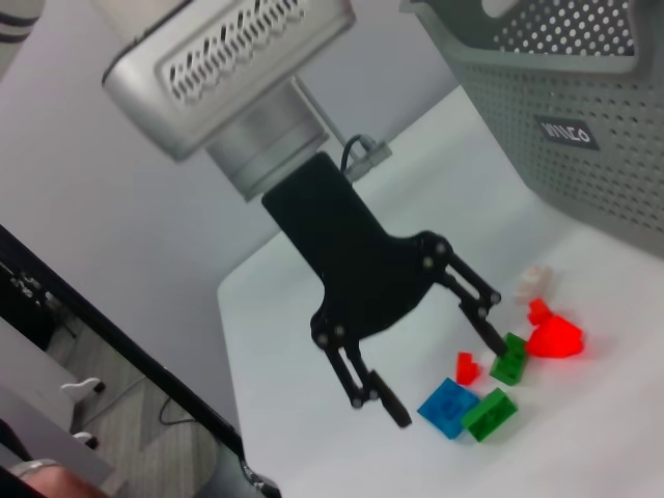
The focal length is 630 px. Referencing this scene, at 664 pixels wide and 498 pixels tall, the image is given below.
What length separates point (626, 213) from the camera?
38.7 cm

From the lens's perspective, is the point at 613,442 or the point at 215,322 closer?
the point at 613,442

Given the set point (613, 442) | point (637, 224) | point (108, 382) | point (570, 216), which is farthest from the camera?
point (108, 382)

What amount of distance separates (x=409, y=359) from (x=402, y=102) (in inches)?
18.05

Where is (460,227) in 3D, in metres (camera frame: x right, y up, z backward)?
(0.112, 0.022, -0.578)

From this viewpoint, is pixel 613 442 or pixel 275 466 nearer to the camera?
pixel 613 442

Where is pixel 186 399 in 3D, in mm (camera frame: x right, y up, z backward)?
(-307, -299, -1276)

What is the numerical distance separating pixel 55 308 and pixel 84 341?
3.781 ft

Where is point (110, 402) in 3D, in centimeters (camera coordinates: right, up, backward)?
(-100.7, -66.4, -280.3)

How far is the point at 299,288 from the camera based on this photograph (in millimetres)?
690

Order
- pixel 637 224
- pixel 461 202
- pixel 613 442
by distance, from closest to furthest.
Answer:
pixel 613 442 → pixel 637 224 → pixel 461 202

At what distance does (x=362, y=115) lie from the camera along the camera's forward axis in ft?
2.734

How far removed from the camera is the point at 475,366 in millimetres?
426

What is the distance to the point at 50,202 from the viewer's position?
75.6 cm

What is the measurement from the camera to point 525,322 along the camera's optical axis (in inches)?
17.23

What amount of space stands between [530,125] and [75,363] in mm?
3547

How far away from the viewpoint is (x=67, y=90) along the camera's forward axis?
0.714 meters

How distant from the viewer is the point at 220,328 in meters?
0.880

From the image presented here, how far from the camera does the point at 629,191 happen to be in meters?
0.367

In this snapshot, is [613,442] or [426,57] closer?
[613,442]

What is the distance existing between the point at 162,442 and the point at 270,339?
1.768 m

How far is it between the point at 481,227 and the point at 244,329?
0.294 m

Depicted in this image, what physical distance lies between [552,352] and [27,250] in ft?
2.176
